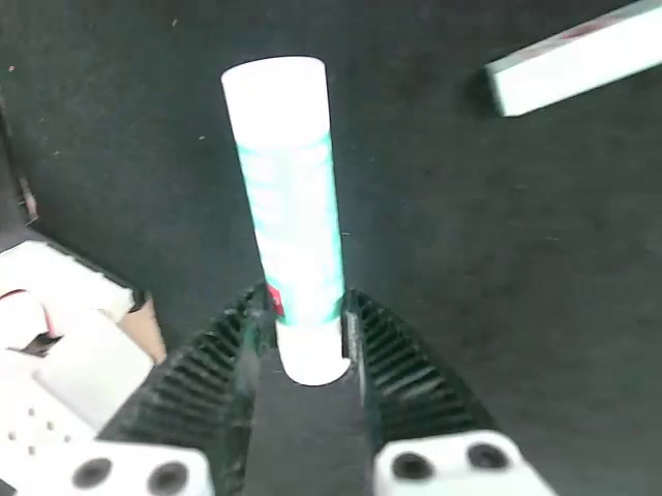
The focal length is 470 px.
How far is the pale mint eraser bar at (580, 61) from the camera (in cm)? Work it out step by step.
Real size ≈ 2.2 cm
Endpoints: (568, 29), (591, 89)
Apparent size = √((591 - 568)² + (89 - 29)²) = 64 px
Distance from the camera = focal length · real size / apparent size = 470 · 2.2 / 64 = 16.2 cm
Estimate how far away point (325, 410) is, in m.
0.268
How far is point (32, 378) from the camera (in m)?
0.192
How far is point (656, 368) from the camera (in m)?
0.229
